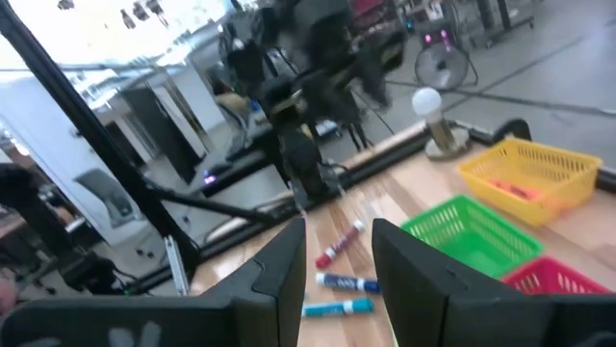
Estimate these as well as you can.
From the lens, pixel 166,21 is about 374 cm away.
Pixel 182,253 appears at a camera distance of 77 cm.
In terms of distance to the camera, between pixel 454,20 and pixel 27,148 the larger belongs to pixel 454,20.
